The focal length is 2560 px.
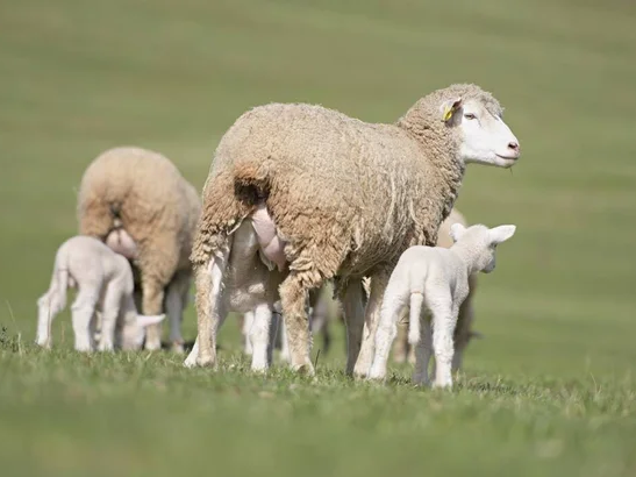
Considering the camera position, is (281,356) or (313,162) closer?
(313,162)

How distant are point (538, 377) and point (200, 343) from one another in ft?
32.9

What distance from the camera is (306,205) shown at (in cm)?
1698

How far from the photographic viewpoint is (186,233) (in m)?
28.9

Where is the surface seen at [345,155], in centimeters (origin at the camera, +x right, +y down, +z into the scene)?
(19, -57, 1747)

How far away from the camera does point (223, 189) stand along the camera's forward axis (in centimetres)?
1726

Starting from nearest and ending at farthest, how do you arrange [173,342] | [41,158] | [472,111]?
[472,111] → [173,342] → [41,158]

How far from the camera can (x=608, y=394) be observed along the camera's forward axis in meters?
19.3

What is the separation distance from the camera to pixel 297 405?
1202cm

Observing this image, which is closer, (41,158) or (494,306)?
(494,306)

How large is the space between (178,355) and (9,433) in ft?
40.4

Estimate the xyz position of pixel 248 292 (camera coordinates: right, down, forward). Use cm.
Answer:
(-51, 39, 1858)

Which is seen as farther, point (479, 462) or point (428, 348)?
point (428, 348)

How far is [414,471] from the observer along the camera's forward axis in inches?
364

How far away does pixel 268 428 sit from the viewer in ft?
33.3

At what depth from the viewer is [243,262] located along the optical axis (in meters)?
18.2

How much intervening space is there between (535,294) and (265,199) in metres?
43.7

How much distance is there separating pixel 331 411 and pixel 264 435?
186 cm

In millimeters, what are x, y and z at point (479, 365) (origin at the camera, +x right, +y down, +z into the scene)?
(2186, 1722, 34629)

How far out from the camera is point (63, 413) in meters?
9.80

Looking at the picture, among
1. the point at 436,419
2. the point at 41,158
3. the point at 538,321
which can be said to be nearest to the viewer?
the point at 436,419

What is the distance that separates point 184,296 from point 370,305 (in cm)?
1257

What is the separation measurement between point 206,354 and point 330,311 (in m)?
21.9
